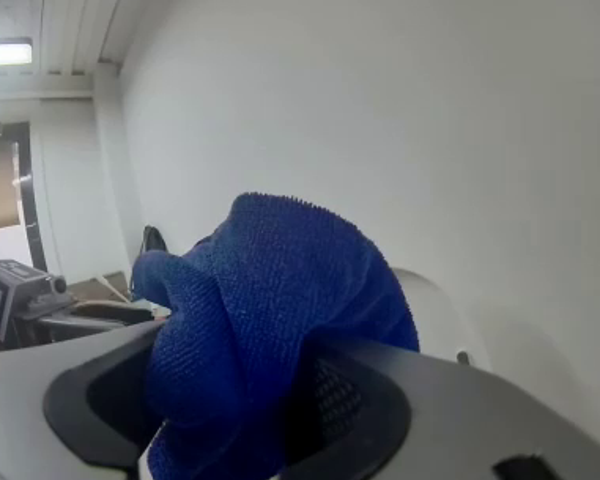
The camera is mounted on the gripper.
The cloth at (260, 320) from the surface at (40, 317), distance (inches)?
9.9 inches
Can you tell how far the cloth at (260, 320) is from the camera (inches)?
3.1 inches
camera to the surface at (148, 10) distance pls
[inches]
34.5 inches
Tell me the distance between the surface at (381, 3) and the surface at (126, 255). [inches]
66.9 inches
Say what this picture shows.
A gripper's dark-framed jaws are around a crumpled blue cloth in a room with plain white walls.
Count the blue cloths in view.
There is one blue cloth.
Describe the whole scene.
A crumpled, textured blue cloth fills the middle of the view, between the dark-edged jaws of a grey gripper. Behind it is a large bare white wall, with some grey and black equipment at the left. A lit ceiling light is at the top left, above a dark-framed opening.
